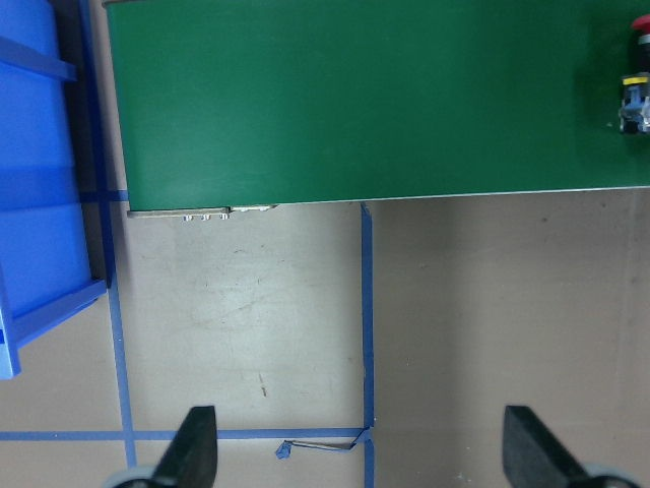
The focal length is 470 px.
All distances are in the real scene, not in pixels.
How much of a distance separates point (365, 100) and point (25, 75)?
257mm

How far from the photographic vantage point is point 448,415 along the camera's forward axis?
0.458 m

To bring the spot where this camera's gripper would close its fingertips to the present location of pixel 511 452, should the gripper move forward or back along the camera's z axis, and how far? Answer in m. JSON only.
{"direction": "back", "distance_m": 0.021}

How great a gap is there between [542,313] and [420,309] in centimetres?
11.3

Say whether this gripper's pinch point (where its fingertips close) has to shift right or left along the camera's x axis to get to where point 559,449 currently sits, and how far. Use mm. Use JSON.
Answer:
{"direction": "right", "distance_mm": 45}

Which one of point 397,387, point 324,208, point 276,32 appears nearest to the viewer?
point 276,32

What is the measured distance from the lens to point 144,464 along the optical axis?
0.474 m

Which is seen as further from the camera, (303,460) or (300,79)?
(303,460)

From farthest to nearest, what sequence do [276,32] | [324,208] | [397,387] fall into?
1. [397,387]
2. [324,208]
3. [276,32]

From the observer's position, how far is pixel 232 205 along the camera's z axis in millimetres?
357

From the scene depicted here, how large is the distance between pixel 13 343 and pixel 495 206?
388 mm

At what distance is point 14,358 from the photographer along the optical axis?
312 mm

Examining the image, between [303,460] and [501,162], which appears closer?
[501,162]

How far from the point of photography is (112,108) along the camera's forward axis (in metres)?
0.415

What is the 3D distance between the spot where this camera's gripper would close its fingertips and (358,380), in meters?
0.303

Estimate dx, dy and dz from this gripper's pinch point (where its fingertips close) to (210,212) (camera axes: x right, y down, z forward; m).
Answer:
(-0.101, -0.082, 0.197)

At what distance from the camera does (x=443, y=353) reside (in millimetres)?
447

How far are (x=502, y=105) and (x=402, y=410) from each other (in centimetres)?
29.1

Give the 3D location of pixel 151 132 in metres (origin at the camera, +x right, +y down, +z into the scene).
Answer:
(-0.131, -0.084, 0.350)

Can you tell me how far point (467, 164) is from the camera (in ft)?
1.144

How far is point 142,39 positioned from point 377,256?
0.257 m

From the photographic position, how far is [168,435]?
0.468 m

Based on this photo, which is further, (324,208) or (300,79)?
(324,208)

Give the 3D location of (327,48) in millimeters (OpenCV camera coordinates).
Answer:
(0, -142, 338)

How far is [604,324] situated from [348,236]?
25.4cm

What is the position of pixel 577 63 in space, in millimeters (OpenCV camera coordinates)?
(179, -131, 336)

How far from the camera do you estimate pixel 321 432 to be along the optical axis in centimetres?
46.4
